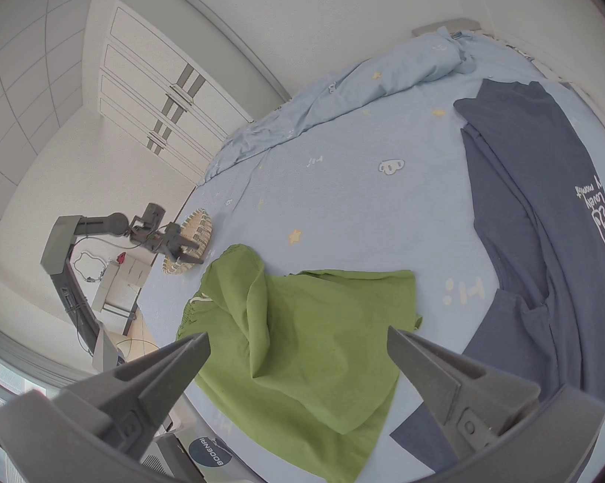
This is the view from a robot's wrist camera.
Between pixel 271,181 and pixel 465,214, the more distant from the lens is pixel 271,181.
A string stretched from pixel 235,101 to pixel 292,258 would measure 137 centimeters.
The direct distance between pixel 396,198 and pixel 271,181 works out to 40 centimeters.
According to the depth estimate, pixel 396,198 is 30 centimeters from the camera.
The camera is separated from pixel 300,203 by 44 centimeters.
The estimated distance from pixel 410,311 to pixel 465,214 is 16 centimeters.
